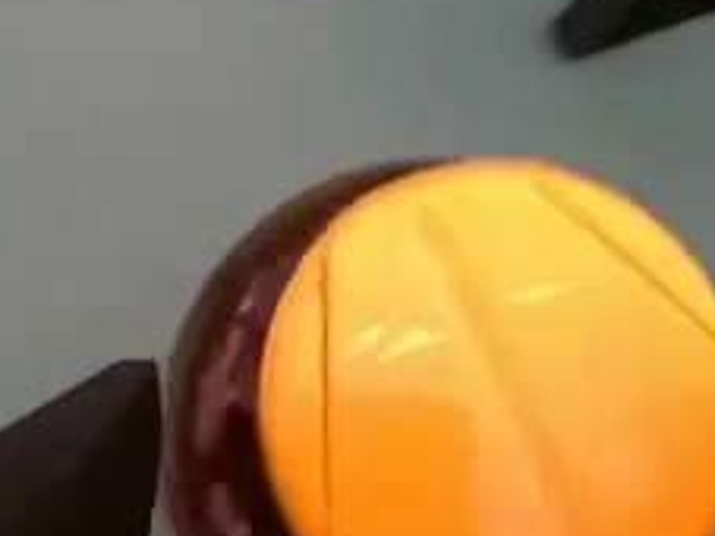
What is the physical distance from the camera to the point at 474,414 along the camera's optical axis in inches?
3.40

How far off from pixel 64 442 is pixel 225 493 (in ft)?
0.051

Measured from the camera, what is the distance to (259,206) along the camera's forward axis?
0.762ft

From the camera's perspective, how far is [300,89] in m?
0.241

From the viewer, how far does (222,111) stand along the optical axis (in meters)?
0.237

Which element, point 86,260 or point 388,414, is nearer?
point 388,414

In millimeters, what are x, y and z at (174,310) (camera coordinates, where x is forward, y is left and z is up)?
(224, 40, -9)

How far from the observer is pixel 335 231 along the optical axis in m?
0.090

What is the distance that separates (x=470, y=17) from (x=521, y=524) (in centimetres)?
18.7

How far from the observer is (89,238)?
0.739 ft

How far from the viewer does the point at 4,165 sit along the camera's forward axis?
0.744ft

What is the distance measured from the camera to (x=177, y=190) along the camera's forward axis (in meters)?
0.231

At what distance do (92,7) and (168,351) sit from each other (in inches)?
3.34

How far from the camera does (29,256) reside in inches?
8.76

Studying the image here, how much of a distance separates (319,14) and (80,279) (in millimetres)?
86

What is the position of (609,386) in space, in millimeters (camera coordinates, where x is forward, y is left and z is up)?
(89, -22, -10)

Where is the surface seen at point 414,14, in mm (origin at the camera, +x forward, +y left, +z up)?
(250, -14, 63)

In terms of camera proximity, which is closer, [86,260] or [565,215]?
[565,215]

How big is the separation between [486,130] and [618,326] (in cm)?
15.9

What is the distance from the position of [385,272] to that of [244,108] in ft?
0.514
